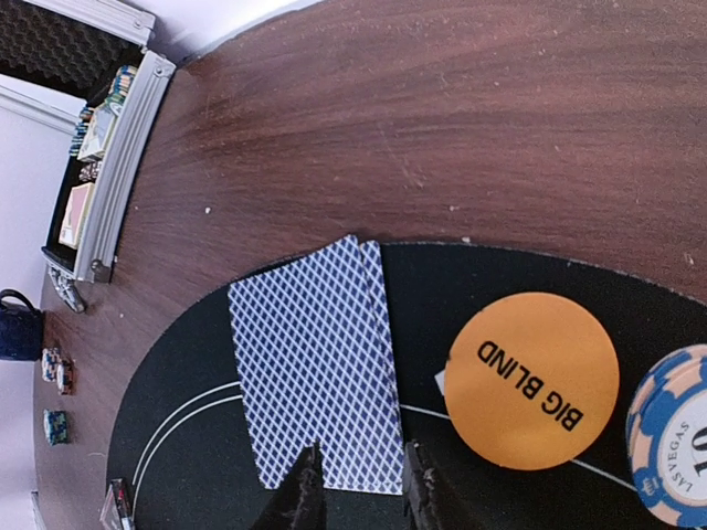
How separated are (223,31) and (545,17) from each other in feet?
0.80

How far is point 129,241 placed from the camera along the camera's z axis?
0.25m

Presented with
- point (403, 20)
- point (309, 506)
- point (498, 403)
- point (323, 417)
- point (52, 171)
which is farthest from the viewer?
point (52, 171)

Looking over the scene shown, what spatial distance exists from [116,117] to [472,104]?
0.33 metres

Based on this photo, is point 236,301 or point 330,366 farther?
point 236,301

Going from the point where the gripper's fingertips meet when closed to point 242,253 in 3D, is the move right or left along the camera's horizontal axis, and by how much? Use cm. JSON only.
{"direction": "left", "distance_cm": 5.6}

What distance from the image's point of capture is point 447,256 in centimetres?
11.3

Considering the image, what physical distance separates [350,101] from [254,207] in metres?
0.07

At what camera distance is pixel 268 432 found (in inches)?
5.17

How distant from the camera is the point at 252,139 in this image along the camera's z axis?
0.19m

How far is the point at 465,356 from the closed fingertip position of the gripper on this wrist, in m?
0.04

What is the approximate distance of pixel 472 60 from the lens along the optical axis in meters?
0.12

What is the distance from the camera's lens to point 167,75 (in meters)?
0.28

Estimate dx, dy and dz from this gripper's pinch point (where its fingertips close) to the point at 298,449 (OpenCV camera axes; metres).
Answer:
(-0.024, 0.014, 0.032)

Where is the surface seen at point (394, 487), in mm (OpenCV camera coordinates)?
(11, 72, 104)

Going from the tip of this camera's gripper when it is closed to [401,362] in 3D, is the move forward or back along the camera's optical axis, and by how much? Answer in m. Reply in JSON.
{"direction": "forward", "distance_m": 0.022}

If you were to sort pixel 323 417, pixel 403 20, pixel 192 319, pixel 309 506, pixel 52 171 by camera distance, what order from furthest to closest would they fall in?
pixel 52 171
pixel 192 319
pixel 403 20
pixel 323 417
pixel 309 506

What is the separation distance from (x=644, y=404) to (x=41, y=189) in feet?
2.51

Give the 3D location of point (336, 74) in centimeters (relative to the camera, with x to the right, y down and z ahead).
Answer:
(-1.1, -8.8, 16.2)

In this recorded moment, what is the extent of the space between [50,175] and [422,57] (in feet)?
2.22

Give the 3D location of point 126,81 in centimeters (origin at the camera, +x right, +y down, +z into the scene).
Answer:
(-20.3, -15.8, 25.7)

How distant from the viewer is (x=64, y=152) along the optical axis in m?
0.51

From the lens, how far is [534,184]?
0.10 metres

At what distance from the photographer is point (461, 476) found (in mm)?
95

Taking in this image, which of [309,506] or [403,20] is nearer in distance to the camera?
[309,506]

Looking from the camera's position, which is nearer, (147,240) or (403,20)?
(403,20)

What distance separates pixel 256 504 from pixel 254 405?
0.155ft
